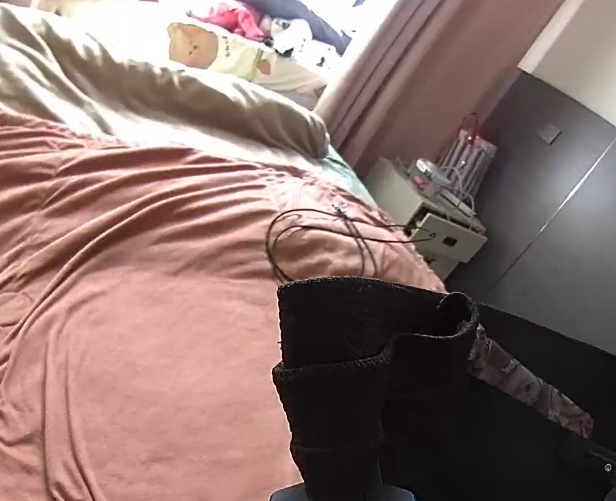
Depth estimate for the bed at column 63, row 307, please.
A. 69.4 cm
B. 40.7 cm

B

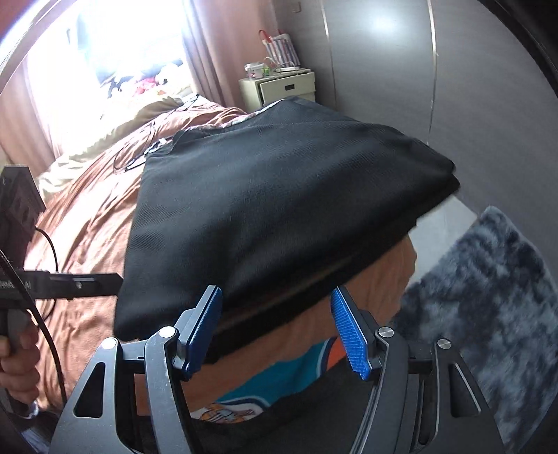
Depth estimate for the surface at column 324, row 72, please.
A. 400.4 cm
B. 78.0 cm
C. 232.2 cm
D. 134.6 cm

D

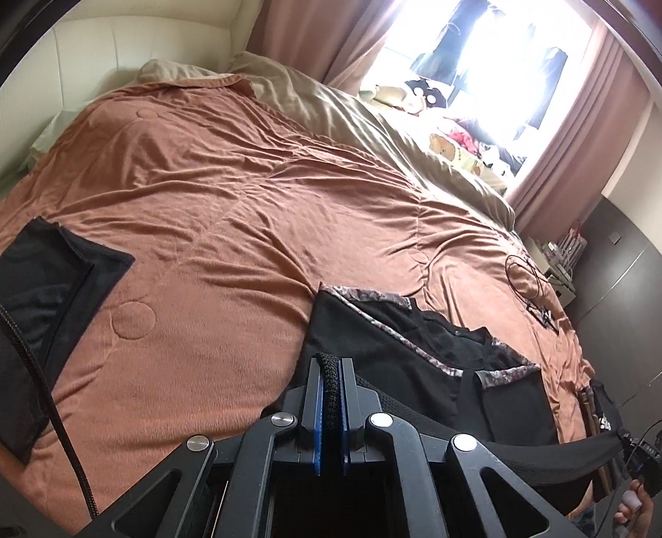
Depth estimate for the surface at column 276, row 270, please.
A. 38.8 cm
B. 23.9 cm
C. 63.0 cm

A

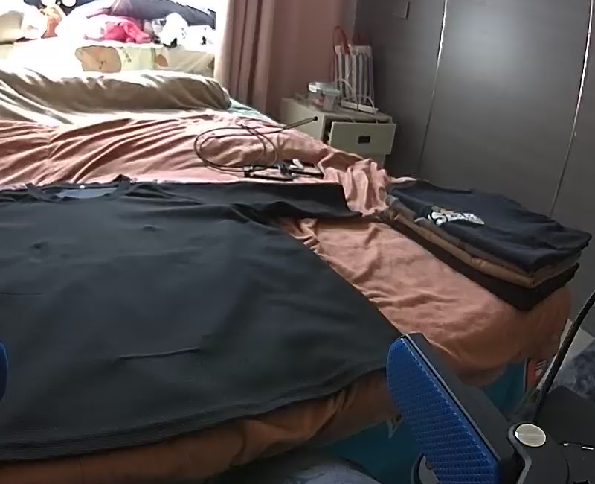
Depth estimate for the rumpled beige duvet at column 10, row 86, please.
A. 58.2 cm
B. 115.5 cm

B

